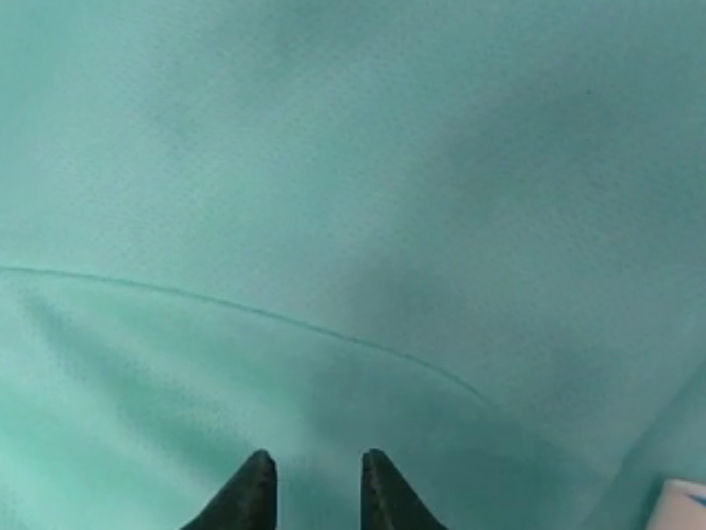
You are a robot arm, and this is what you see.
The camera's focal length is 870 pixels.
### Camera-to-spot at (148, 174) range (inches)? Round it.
Approx. 7 in.

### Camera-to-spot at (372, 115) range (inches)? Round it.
Approx. 6 in.

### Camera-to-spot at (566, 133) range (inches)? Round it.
Approx. 6 in.

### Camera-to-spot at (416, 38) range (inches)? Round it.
Approx. 6 in.

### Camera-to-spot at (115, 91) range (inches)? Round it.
Approx. 7 in.

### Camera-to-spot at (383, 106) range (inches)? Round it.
Approx. 6 in.

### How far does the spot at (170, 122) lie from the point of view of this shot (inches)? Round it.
Approx. 7 in.

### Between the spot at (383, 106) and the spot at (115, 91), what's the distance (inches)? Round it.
Approx. 2 in.

